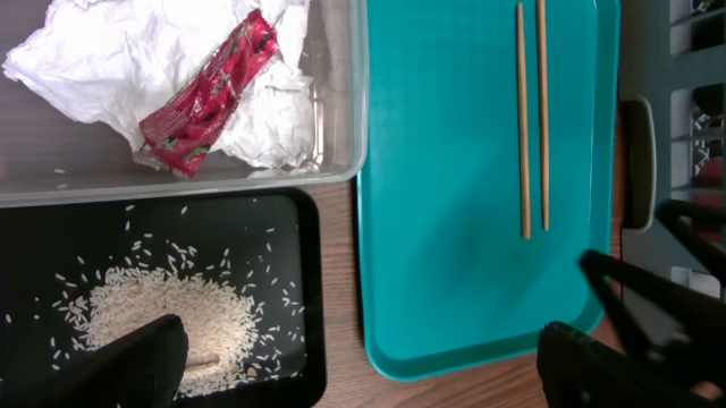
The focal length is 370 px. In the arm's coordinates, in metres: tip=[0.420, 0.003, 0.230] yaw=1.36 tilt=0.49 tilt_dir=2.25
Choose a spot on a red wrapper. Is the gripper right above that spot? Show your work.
Red wrapper: at (210, 93)
Going straight down, the gripper lands at: (276, 222)
Offset right in the image ~ -0.047 m
Offset up in the image ~ 0.096 m
Image right, in the arm's axes = (cos(yaw), sin(yaw)) = (cos(1.36), sin(1.36)) = (0.209, 0.978)
Image up, in the arm's axes = (-sin(yaw), cos(yaw)) = (-0.978, 0.209)
Move = offset right * image right + offset up * image up = -0.047 * (0.209, 0.978) + 0.096 * (-0.978, 0.209) = (-0.104, -0.026) m
New position = tip + move = (0.420, 0.003) + (-0.104, -0.026) = (0.316, -0.023) m
Distance to move = sqrt((-0.104)**2 + (-0.026)**2) = 0.107 m
Lined up (within 0.02 m)? 0.107 >= 0.02, so no
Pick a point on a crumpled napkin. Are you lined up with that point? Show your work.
Crumpled napkin: at (102, 57)
Going straight down, the gripper lands at: (276, 222)
Offset right in the image ~ -0.119 m
Offset up in the image ~ 0.121 m
Image right, in the arm's axes = (cos(yaw), sin(yaw)) = (cos(1.36), sin(1.36)) = (0.209, 0.978)
Image up, in the arm's axes = (-sin(yaw), cos(yaw)) = (-0.978, 0.209)
Move = offset right * image right + offset up * image up = -0.119 * (0.209, 0.978) + 0.121 * (-0.978, 0.209) = (-0.143, -0.091) m
New position = tip + move = (0.420, 0.003) + (-0.143, -0.091) = (0.277, -0.088) m
Distance to move = sqrt((-0.143)**2 + (-0.091)**2) = 0.169 m
Lined up (within 0.02 m)? 0.169 >= 0.02, so no
